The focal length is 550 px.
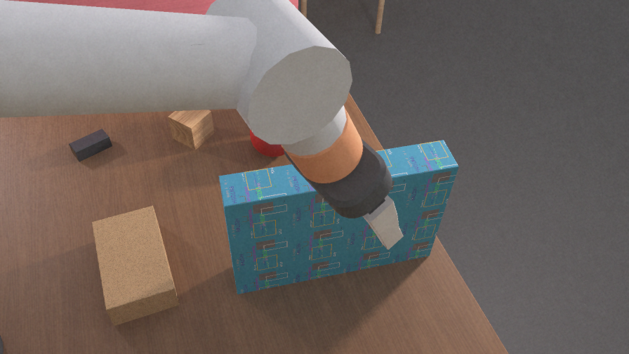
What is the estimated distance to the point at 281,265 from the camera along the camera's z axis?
74.2cm

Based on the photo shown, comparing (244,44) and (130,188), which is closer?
(244,44)

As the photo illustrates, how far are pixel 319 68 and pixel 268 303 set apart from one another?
0.51m

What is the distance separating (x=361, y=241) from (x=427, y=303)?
0.13 metres

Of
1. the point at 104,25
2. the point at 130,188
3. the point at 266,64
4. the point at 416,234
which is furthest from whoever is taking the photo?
the point at 130,188

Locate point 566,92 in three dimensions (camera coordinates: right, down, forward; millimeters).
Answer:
(1156, -387, 2502)

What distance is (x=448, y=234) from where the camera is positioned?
194.6 cm

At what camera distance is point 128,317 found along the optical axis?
2.401 ft

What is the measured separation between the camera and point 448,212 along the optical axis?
2014 mm

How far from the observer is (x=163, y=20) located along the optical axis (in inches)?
11.15

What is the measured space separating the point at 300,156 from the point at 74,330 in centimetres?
50.4

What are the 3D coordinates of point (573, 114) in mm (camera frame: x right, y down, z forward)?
(1141, -276, 2402)

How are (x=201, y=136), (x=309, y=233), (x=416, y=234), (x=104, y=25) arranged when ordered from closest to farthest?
1. (x=104, y=25)
2. (x=309, y=233)
3. (x=416, y=234)
4. (x=201, y=136)

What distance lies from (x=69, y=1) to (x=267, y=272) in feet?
2.46

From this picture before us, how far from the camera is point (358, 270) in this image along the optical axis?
0.80 m

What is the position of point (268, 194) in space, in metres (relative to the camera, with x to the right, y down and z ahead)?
(-0.054, 0.021, 0.636)

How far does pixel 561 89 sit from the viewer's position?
8.249 feet

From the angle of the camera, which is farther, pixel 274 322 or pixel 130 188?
pixel 130 188

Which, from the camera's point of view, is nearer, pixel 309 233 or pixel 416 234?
pixel 309 233

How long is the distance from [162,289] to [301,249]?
7.52 inches

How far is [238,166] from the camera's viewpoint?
36.81 inches

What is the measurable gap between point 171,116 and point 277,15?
655 millimetres

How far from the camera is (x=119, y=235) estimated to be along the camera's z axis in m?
0.78
